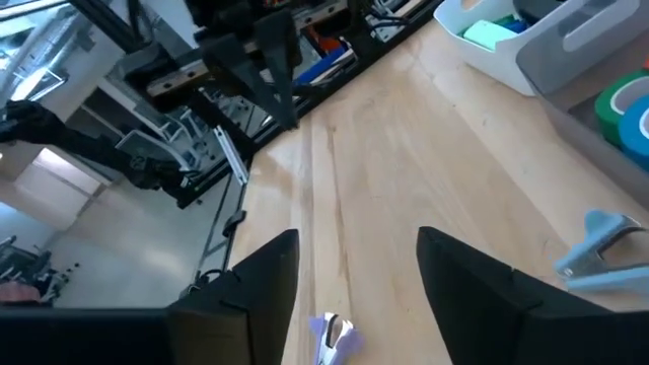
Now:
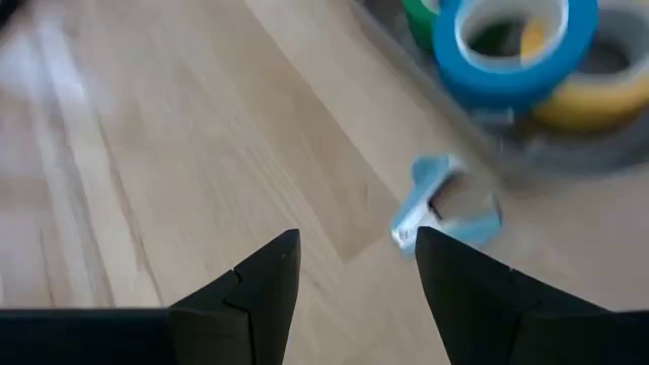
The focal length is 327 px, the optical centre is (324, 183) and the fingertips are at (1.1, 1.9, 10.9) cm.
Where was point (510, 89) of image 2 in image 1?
out of view
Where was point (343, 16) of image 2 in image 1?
[541, 126]
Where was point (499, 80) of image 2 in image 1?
out of view
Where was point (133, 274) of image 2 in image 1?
[334, 277]
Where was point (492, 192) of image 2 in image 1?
out of view
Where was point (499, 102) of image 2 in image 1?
out of view
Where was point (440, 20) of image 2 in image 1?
[626, 118]
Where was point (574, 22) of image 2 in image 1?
out of view
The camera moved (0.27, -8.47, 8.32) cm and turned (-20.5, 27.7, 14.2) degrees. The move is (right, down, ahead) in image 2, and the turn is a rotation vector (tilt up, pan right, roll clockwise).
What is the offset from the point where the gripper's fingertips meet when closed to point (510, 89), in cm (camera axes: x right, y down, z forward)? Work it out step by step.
Match in image 1: out of view, so can't triangulate
Depth ≈ 13.8 cm
Right of the camera = (x - centre x) × depth / focal length = (510 - 324) × 13.8 / 327 = 7.8 cm
Down from the camera = (y - centre y) × depth / focal length = (89 - 183) × 13.8 / 327 = -4.0 cm
Offset = (right, down, depth) - fingertips = (7.8, -4.0, 13.8) - (1.1, 1.9, 10.9) = (6.7, -5.9, 2.9) cm
Between the fingers? no
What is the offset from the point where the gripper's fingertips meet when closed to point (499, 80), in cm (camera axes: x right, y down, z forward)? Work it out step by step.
Match in image 1: out of view, so can't triangulate
Depth ≈ 14.1 cm
Right of the camera = (x - centre x) × depth / focal length = (499 - 324) × 14.1 / 327 = 7.5 cm
Down from the camera = (y - centre y) × depth / focal length = (80 - 183) × 14.1 / 327 = -4.4 cm
Offset = (right, down, depth) - fingertips = (7.5, -4.4, 14.1) - (1.1, 1.9, 10.9) = (6.4, -6.3, 3.2) cm
Between the fingers? no
